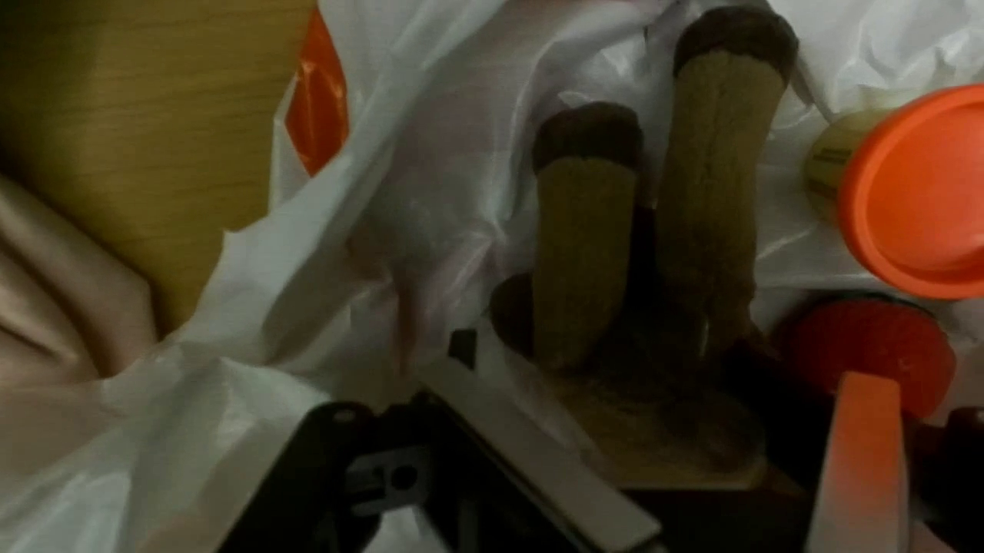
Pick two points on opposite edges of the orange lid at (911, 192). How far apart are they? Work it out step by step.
Real span ≈ 5.1 cm
Edge pixels: (911, 103), (911, 293)
Apparent span = 293 − 103 = 190 px
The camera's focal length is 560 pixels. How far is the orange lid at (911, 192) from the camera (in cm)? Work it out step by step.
Depth = focal length × real span / apparent span = 560 × 5.1 / 190 = 15.0 cm
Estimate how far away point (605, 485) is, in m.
0.082
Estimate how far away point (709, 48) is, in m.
0.137
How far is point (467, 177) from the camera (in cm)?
16.7
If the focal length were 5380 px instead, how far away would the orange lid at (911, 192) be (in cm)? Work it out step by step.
Depth = focal length × real span / apparent span = 5380 × 5.1 / 190 = 144.4 cm
